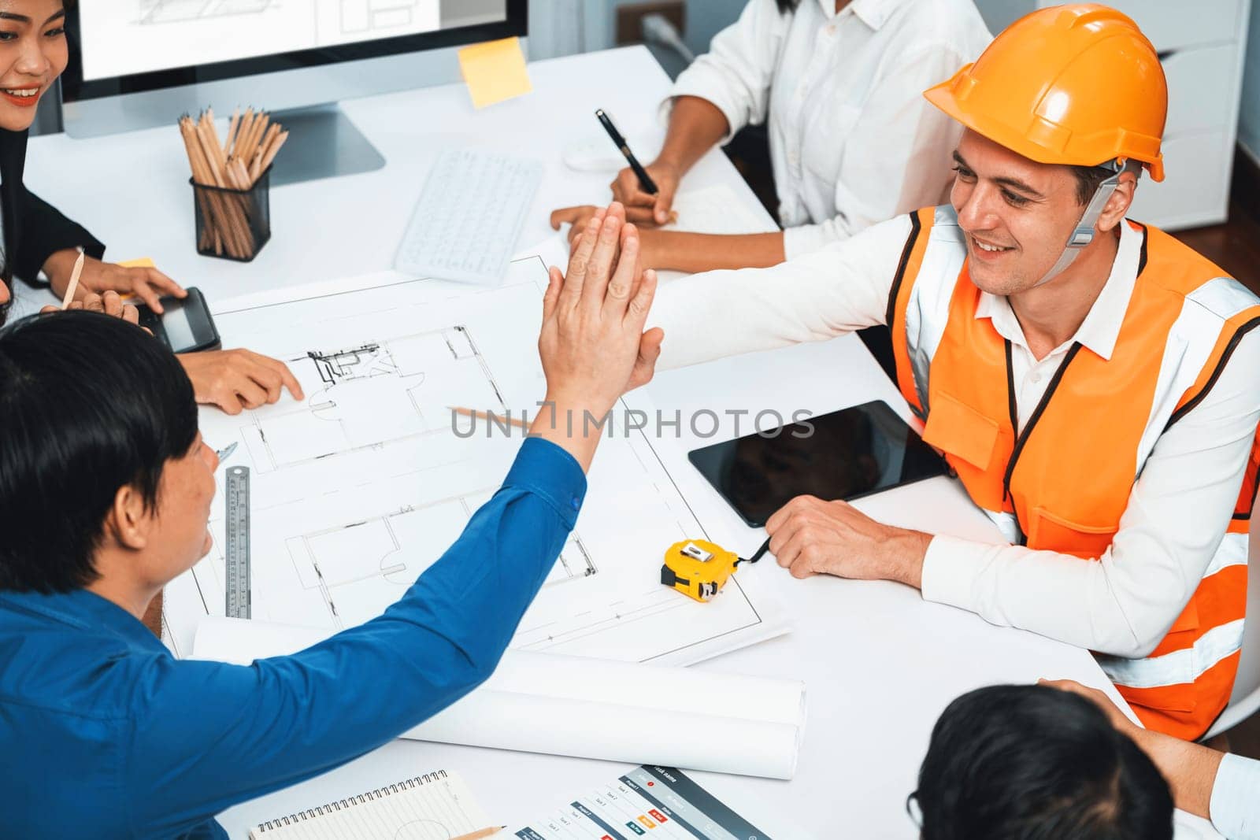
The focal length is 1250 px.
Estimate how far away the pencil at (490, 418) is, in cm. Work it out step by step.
Opposite edges: (450, 408), (529, 428)
True size across the view ≈ 9.1 cm
Size in the image = √((529 - 450)² + (428 - 408)²) = 81 px
Distance = focal length · true size / size in the image = 1250 · 9.1 / 81 = 140.4 cm
